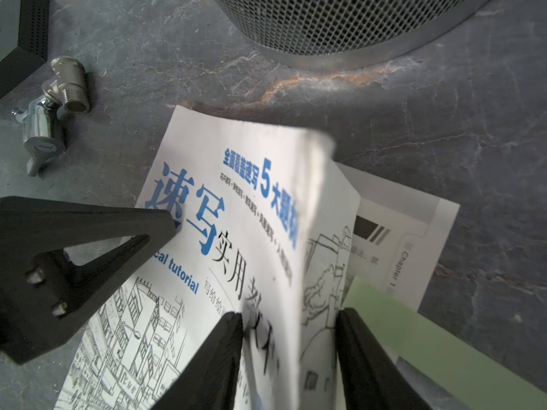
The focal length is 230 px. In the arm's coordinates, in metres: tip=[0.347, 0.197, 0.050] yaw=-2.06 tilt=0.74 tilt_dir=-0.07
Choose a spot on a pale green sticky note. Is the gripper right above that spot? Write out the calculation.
Pale green sticky note: at (514, 393)
Spot straight below the gripper: (290, 330)
Offset right in the picture ~ 0.086 m
Offset up in the picture ~ -0.023 m
Picture right, in the arm's axes = (cos(yaw), sin(yaw)) = (cos(-2.06), sin(-2.06)) = (-0.470, -0.883)
Picture up, in the arm's axes = (-sin(yaw), cos(yaw)) = (0.883, -0.470)
Move = offset right * picture right + offset up * picture up = 0.086 * (-0.470, -0.883) + (-0.023) * (0.883, -0.470) = (-0.061, -0.065) m
Target = tip + move = (0.347, 0.197) + (-0.061, -0.065) = (0.286, 0.132) m
Distance to move = sqrt((-0.061)**2 + (-0.065)**2) = 0.089 m
Lined up (within 0.02 m)? 0.089 >= 0.02, so no
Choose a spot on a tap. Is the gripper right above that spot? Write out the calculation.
Tap: at (65, 89)
Spot straight below the gripper: (290, 330)
Offset right in the picture ~ -0.242 m
Offset up in the picture ~ 0.171 m
Picture right, in the arm's axes = (cos(yaw), sin(yaw)) = (cos(-2.06), sin(-2.06)) = (-0.470, -0.883)
Picture up, in the arm's axes = (-sin(yaw), cos(yaw)) = (0.883, -0.470)
Move = offset right * picture right + offset up * picture up = -0.242 * (-0.470, -0.883) + 0.171 * (0.883, -0.470) = (0.265, 0.133) m
Target = tip + move = (0.347, 0.197) + (0.265, 0.133) = (0.612, 0.330) m
Distance to move = sqrt(0.265**2 + 0.133**2) = 0.297 m
Lined up (within 0.02 m)? 0.297 >= 0.02, so no
